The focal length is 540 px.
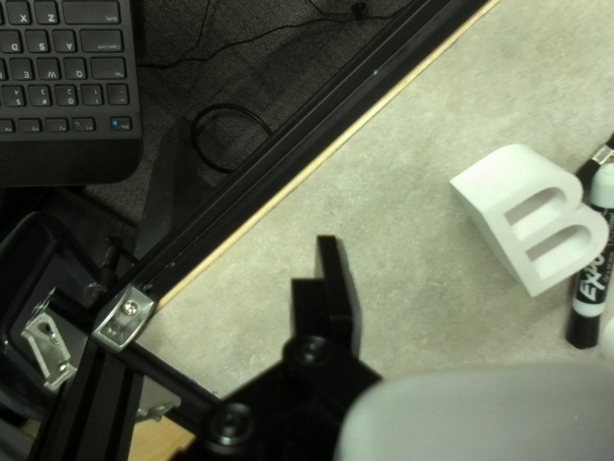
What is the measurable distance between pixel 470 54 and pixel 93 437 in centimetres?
26.0

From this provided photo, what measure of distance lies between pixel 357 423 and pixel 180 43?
1.190 metres

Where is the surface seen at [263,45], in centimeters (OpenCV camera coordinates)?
(-9.6, -40.2, 117.6)

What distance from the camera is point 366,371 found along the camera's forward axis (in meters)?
0.103

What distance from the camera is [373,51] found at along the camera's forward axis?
269mm

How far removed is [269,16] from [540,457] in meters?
1.191

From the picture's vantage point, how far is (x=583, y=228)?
0.276m

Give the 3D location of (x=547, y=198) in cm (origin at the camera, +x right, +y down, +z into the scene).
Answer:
(11.4, -1.5, 26.8)

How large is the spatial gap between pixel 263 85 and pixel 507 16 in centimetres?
99.8

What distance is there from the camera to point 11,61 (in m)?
0.421

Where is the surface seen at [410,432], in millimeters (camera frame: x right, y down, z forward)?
(14, 27, 74)

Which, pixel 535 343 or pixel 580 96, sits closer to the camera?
pixel 580 96

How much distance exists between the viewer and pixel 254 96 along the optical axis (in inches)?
48.08

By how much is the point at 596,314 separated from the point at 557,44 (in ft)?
0.528

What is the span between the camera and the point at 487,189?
10.72 inches

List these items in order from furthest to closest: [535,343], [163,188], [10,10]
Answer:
[163,188]
[10,10]
[535,343]

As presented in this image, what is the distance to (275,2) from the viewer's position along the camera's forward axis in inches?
44.97

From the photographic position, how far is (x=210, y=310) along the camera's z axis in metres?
0.309

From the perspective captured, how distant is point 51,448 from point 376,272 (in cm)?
19.4

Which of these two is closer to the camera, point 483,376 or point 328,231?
point 483,376

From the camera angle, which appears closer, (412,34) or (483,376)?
(483,376)

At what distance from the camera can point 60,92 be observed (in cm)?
43.9

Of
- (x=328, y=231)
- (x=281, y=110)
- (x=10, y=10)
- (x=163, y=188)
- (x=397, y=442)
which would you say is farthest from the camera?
(x=281, y=110)
